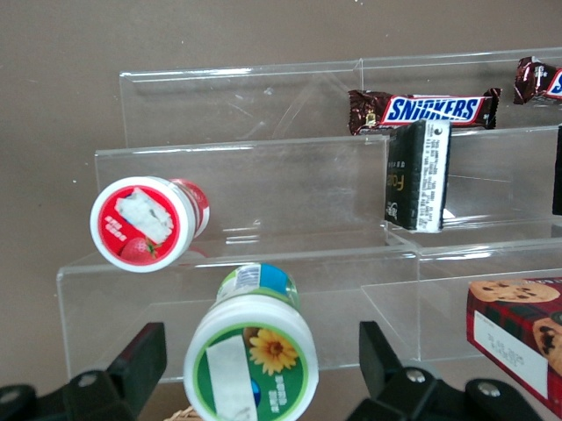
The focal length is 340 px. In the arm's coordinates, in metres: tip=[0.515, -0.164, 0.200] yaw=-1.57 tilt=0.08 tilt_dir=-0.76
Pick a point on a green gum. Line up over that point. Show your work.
Green gum: pixel (252, 358)
Where the gripper would land: (263, 327)
Offset right in the picture ≈ -0.005 m
Offset up in the picture ≈ -0.002 m
Picture right, in the arm's axes = (cos(yaw), sin(yaw)) = (cos(-1.57), sin(-1.57)) = (0.001, -1.000)
Picture up, in the arm's axes = (-sin(yaw), cos(yaw)) = (1.000, 0.001)
Move = offset right · picture right + offset up · picture up = -0.005 · (0.001, -1.000) + (-0.002) · (1.000, 0.001) = (-0.002, 0.005) m
Goal = tip + move = (0.515, -0.164) + (-0.002, 0.005) = (0.513, -0.159) m
Distance to move = √((-0.002)² + 0.005²) = 0.005 m
Already lined up (within 0.02 m)? 0.005 < 0.02, so yes
